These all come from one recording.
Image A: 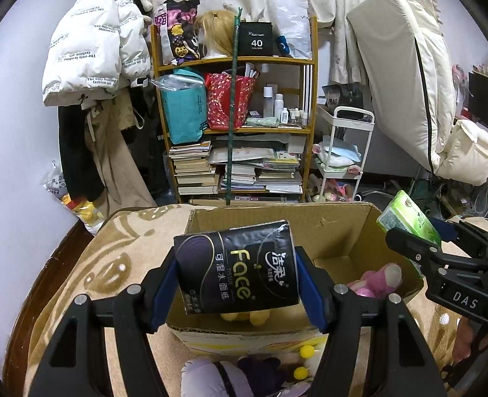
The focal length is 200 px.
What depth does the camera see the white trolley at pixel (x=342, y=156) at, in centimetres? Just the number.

76.7

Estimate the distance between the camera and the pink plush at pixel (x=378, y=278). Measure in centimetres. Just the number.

13.6

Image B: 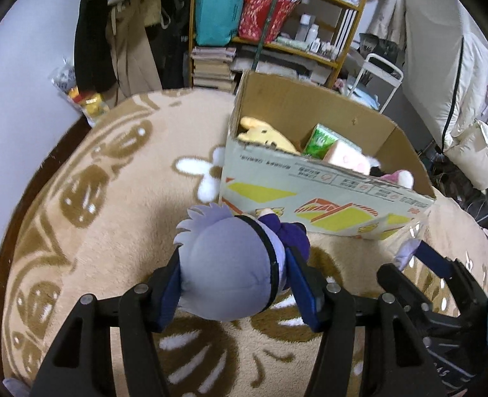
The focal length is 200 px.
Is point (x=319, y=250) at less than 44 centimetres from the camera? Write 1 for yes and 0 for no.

1

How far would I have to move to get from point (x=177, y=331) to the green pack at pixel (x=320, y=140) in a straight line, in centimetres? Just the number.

27.7

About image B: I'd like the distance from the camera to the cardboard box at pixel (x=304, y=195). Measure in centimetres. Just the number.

16.0

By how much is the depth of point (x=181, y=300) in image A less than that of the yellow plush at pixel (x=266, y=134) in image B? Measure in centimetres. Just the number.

7.8

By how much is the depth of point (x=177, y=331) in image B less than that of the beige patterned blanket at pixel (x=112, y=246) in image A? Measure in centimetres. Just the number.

17.7

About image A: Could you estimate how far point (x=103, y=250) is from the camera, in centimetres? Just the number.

31.8

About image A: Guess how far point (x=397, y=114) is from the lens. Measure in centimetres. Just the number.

59.3

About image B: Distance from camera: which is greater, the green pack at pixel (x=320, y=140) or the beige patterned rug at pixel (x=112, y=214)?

green pack

